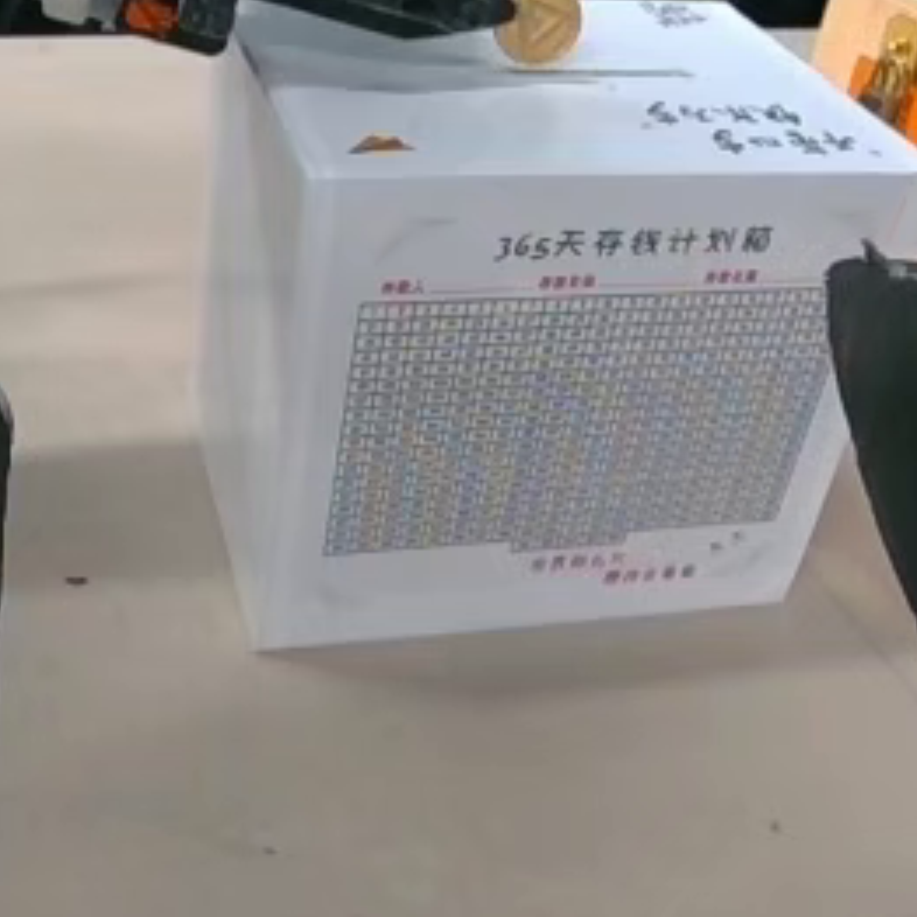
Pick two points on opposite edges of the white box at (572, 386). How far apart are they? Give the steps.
Real size ~ 15.4 cm
Edge pixels: (565, 61), (577, 618)
Apparent size = sqrt((577 - 565)**2 + (618 - 61)**2) = 557 px
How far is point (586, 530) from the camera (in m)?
0.37
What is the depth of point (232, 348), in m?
0.39
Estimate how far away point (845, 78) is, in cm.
54.0
